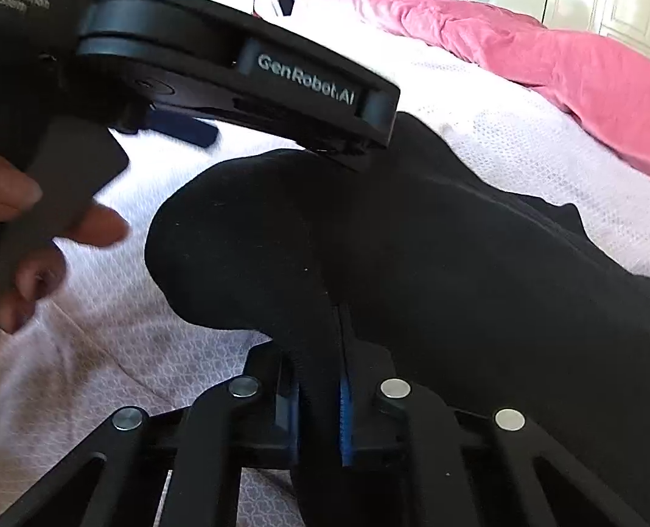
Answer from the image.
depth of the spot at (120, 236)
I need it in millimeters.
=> 113
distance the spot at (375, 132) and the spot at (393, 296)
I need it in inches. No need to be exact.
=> 3
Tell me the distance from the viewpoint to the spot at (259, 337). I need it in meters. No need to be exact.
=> 0.15
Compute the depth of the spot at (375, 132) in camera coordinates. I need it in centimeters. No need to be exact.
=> 9
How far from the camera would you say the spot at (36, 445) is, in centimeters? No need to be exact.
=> 10
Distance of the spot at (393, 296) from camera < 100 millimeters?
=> no
